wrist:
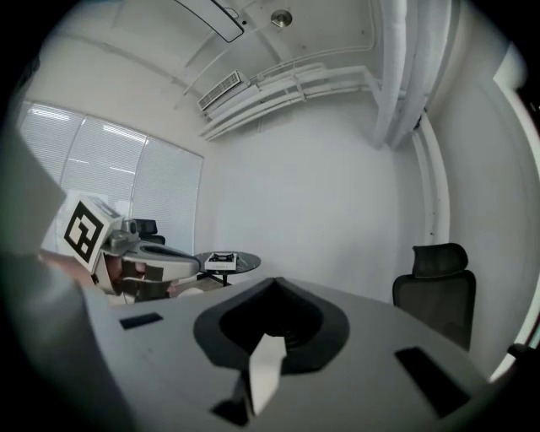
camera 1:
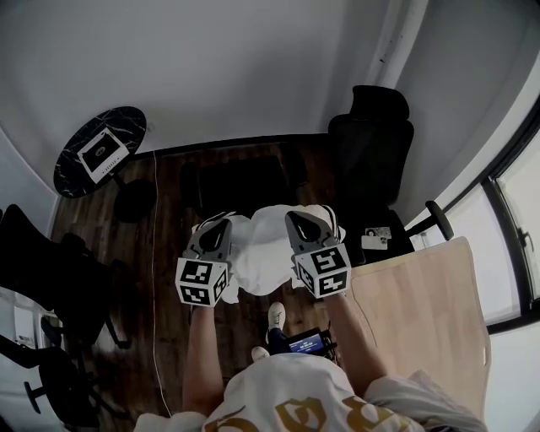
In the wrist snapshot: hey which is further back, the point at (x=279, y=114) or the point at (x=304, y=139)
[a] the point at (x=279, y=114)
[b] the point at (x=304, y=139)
a
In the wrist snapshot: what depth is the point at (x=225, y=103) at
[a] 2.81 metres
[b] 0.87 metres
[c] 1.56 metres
c
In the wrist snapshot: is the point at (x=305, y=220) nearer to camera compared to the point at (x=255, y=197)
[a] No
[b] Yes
b
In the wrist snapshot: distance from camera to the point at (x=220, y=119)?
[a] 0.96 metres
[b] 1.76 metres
b
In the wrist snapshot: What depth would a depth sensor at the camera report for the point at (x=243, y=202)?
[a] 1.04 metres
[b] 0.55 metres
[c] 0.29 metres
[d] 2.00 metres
d
